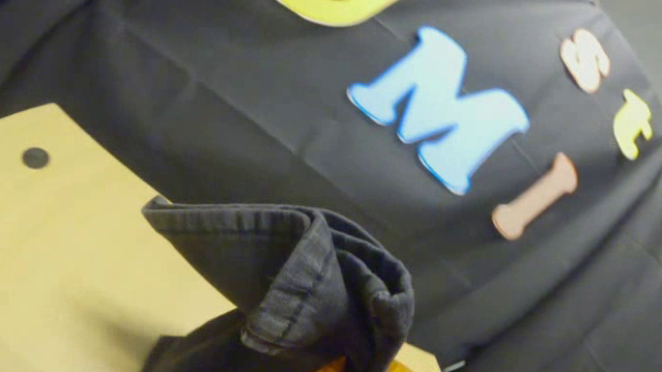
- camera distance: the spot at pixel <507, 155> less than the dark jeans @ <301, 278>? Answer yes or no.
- No
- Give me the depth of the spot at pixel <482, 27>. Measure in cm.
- The spot at pixel <482, 27> sits about 59.3cm away.
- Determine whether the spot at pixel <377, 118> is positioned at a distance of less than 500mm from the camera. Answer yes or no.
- No
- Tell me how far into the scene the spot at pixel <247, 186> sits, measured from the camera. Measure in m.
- I'd say 0.680m.
